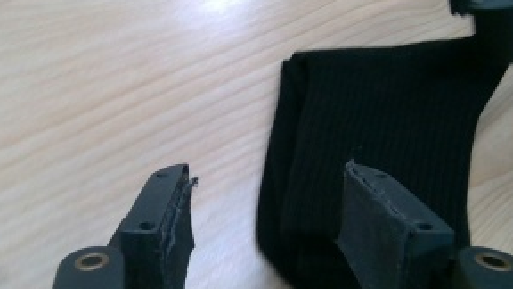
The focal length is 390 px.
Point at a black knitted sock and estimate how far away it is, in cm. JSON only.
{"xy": [380, 106], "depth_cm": 19.7}
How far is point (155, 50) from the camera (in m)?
0.218
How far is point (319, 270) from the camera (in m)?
0.156
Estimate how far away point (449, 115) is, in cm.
19.6
